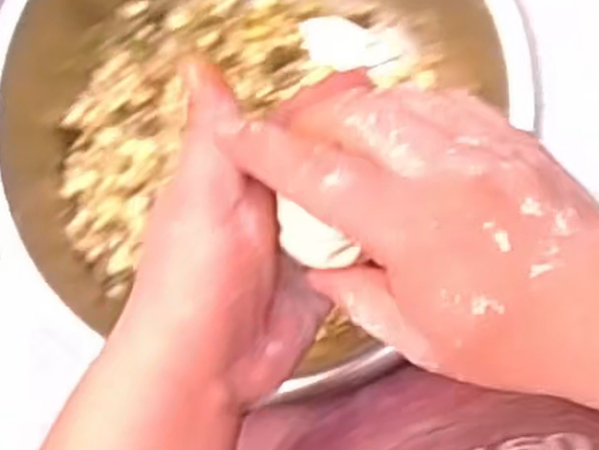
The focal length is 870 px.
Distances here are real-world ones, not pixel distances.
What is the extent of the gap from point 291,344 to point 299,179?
0.286ft

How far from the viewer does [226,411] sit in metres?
0.318

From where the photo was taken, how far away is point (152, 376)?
302 mm

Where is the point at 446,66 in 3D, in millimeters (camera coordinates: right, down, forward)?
(97, -104, 565)

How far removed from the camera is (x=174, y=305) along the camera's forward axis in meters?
0.299

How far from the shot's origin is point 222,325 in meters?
0.302

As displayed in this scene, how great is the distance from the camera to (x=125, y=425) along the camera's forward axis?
0.989ft

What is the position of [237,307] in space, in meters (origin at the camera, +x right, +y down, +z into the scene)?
(-0.021, 0.029, 0.303)

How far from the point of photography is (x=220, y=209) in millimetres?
299

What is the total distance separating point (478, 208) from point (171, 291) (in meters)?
0.108

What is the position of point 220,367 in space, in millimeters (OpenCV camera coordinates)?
(-28, 50, 308)

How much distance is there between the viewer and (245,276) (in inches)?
11.94

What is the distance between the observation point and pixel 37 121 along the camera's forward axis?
0.570 meters

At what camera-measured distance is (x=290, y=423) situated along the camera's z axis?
0.495 meters
